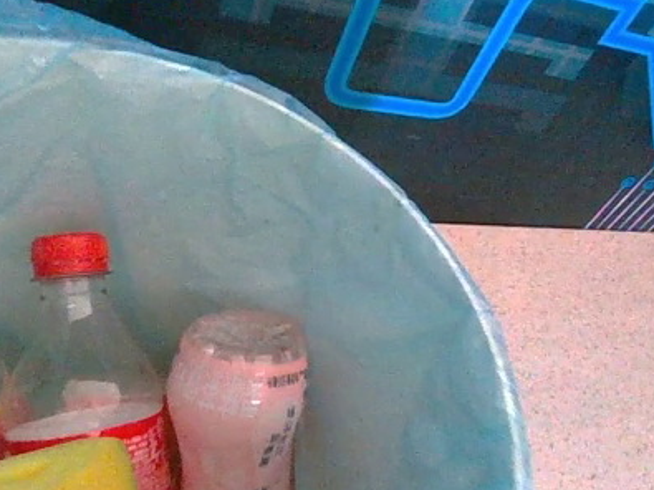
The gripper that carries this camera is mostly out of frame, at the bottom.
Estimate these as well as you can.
Does the hand's line of travel pass the bin seen at 449,341 at a distance of 4.6 centimeters or less?
Answer: nope
Along the gripper's pointing direction, how far is the fingertip plane from the bin seen at 449,341? In cm, please.
Answer: 12.8 centimeters
